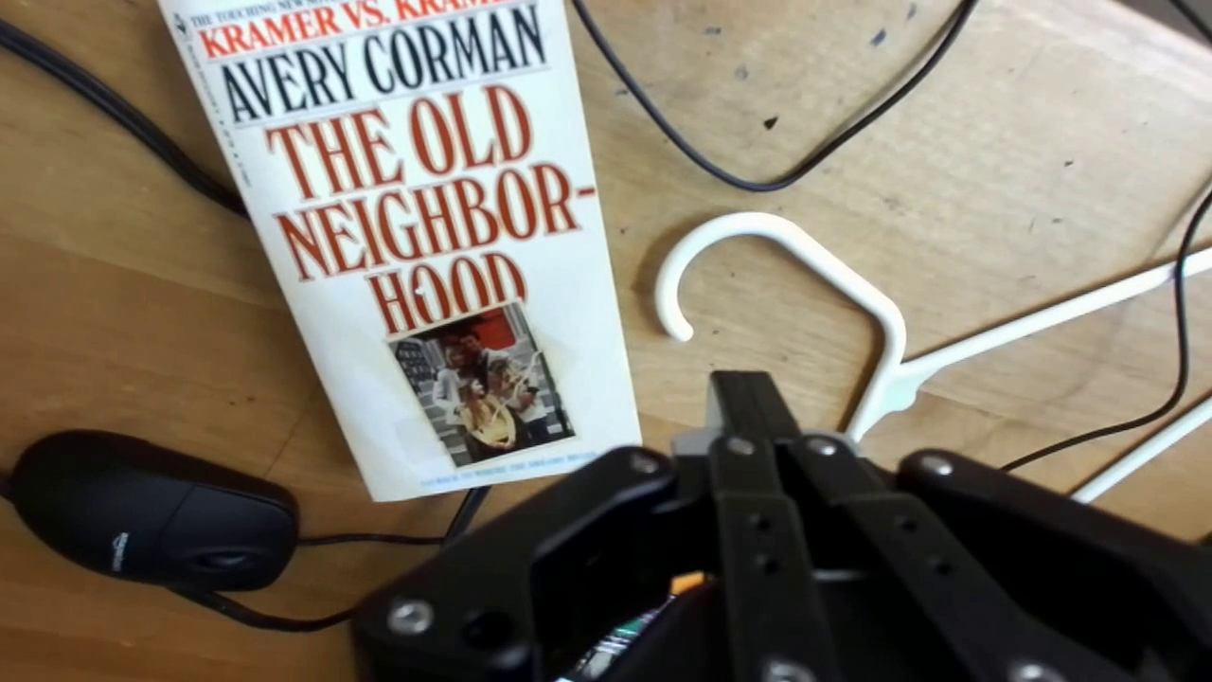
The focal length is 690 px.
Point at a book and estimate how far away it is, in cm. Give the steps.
Location: (425, 237)
Edges: (265, 254), (597, 194)
Apparent span = √((597 - 265)² + (254 - 194)²) = 337 px
Actual span ≈ 10.5 cm
Distance from the camera = focal length · actual span / apparent span = 690 · 10.5 / 337 = 21.5 cm
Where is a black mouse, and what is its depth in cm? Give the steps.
Location: (157, 511)
Edges: (130, 581), (173, 451)
Apparent span = √((173 - 130)² + (581 - 451)²) = 137 px
Actual span ≈ 5.2 cm
Distance from the camera = focal length · actual span / apparent span = 690 · 5.2 / 137 = 26.2 cm
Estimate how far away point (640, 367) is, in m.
0.274
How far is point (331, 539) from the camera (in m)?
0.308
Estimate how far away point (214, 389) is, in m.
0.268
